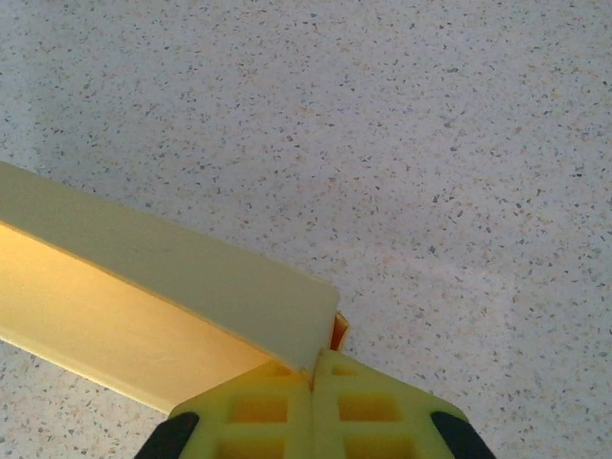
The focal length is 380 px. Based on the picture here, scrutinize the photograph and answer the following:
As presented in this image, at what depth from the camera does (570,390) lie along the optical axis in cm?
18.6

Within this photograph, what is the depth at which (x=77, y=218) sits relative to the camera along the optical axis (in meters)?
0.108

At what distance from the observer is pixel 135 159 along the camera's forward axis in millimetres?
243

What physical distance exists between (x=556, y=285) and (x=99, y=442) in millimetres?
255

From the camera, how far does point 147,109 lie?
10.04 inches

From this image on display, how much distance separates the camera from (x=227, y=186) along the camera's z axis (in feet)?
0.763

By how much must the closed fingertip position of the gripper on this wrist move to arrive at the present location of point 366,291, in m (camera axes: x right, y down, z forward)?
(0.031, -0.003, 0.114)

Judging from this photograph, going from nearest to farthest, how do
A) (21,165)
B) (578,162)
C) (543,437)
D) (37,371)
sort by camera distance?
(543,437), (37,371), (578,162), (21,165)

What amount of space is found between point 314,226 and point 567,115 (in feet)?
0.582

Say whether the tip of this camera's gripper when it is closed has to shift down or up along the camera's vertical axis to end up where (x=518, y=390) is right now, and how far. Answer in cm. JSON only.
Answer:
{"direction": "down", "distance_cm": 4.5}

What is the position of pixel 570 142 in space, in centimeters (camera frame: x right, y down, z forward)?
(16.3, -5.6, 23.0)

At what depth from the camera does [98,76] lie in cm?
26.7

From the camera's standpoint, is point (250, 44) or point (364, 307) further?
point (250, 44)

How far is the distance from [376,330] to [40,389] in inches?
7.22

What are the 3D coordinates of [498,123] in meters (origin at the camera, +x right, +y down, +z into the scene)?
(0.122, -0.070, 0.237)

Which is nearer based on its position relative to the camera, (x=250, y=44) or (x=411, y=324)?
(x=411, y=324)

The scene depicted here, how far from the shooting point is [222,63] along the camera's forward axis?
10.41 inches

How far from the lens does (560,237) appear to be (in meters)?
0.211

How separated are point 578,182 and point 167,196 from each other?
24.9cm

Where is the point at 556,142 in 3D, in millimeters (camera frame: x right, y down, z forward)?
(155, -57, 230)

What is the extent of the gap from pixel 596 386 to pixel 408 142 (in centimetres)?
16.4

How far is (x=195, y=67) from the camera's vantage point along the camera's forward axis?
26.4cm

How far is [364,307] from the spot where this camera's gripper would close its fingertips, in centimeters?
11.6

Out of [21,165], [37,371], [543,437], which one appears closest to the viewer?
[543,437]

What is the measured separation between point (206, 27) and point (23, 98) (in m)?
0.140

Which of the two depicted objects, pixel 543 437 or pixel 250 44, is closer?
pixel 543 437

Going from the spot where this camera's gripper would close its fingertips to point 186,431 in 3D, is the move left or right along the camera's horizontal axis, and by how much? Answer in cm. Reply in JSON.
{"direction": "left", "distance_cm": 2.0}
